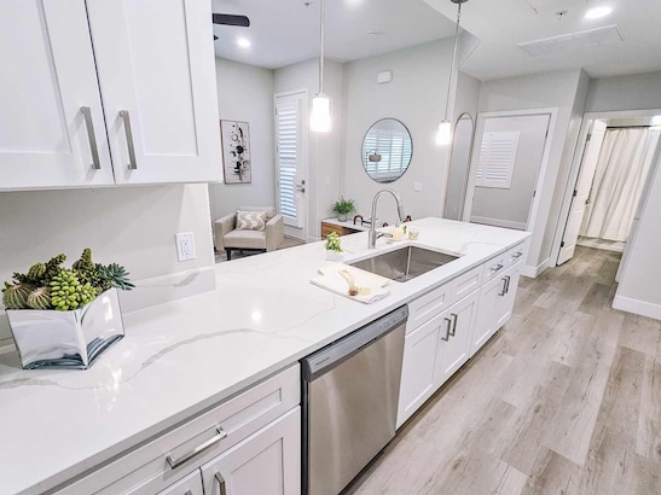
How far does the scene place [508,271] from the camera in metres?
2.53

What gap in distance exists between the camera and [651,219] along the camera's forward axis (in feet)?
10.1

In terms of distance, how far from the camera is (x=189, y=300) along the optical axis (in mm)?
1338

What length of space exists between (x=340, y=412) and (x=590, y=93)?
193 inches

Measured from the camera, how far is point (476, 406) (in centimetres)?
201

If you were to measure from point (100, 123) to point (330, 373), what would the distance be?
1.02 meters

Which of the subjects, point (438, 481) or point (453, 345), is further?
point (453, 345)

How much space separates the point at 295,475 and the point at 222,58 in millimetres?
5317

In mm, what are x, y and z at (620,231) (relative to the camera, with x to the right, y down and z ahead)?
(5228, -284, 5737)

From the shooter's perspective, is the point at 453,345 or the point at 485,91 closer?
the point at 453,345

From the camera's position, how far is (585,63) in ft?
10.9

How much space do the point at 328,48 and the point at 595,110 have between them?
3400mm

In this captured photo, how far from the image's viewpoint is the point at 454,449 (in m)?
1.71

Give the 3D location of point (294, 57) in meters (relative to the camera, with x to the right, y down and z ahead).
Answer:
(-0.52, -2.73, 4.61)

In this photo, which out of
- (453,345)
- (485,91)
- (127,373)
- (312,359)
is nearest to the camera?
(127,373)

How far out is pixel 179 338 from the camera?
1053mm

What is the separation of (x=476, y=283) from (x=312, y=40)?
3.51 metres

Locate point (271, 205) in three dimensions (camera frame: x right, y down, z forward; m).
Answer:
(-1.09, -0.76, 5.85)

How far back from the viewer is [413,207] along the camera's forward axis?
4302 millimetres

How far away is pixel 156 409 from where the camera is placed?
29.6 inches

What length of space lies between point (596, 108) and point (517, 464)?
4314mm

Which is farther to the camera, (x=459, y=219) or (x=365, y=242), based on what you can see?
(x=459, y=219)

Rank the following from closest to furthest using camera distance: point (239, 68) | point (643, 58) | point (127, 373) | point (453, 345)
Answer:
point (127, 373) → point (453, 345) → point (643, 58) → point (239, 68)
